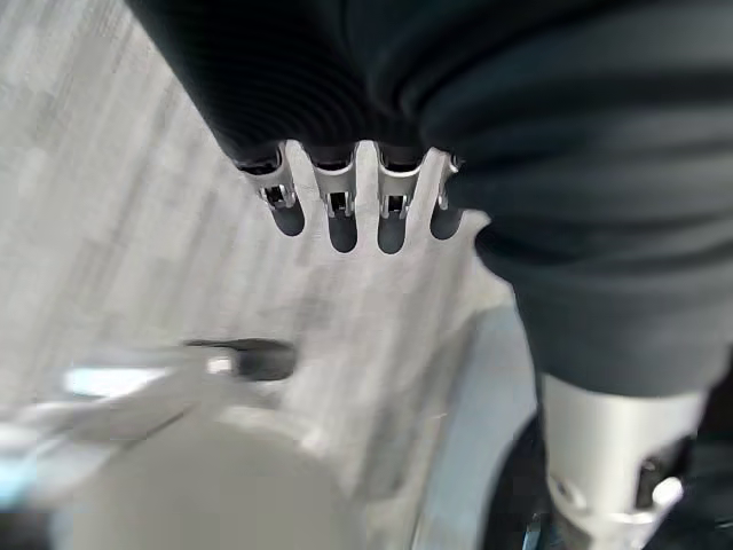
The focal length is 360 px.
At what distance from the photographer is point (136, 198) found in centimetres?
53.1

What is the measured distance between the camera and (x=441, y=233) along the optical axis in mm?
170

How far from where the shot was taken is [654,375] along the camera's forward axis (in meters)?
0.06

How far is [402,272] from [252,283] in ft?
0.78

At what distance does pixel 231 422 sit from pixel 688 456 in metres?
0.16

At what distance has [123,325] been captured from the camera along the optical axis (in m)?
0.52

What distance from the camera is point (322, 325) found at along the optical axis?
561 millimetres

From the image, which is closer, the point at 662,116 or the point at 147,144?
the point at 662,116

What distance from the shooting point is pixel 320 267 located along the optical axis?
56.6cm

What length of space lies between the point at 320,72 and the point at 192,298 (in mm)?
544

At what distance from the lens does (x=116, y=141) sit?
0.53 m

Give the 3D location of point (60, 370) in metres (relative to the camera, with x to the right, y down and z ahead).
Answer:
(-0.447, 0.109, 0.504)

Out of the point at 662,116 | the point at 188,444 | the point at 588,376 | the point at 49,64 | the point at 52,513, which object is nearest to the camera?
the point at 662,116

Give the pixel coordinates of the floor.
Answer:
(104, 251)

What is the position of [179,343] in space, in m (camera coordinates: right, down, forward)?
(-0.297, 0.074, 0.540)

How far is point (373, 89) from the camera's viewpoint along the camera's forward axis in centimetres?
6.4

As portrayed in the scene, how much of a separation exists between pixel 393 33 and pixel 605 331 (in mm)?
58

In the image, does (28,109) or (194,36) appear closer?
(194,36)
